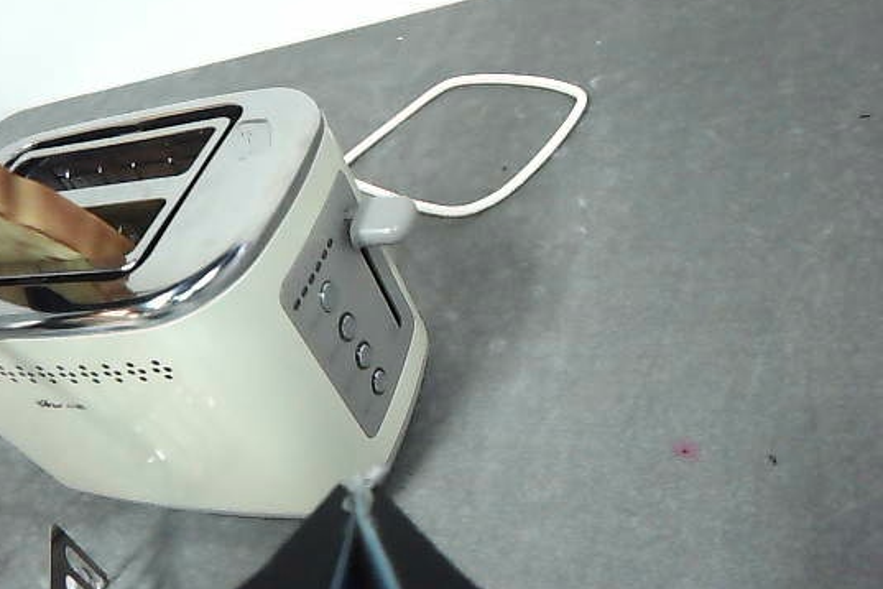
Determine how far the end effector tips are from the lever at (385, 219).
21.9 cm
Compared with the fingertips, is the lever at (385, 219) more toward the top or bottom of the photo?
top
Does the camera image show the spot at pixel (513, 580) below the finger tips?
yes
